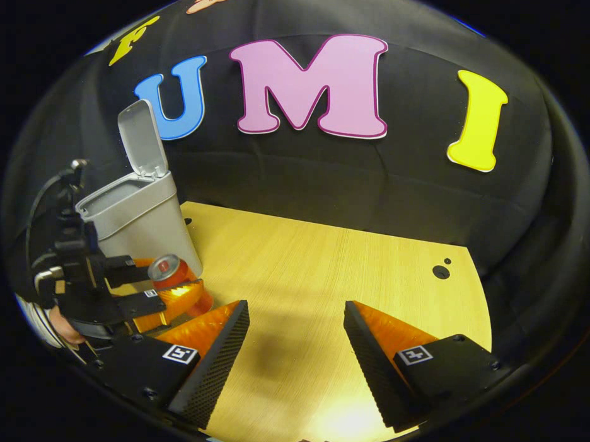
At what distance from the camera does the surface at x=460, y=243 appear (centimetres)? about 52.0 cm
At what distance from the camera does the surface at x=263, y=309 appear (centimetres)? about 40.1 cm
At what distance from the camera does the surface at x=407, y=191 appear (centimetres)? about 47.5 cm
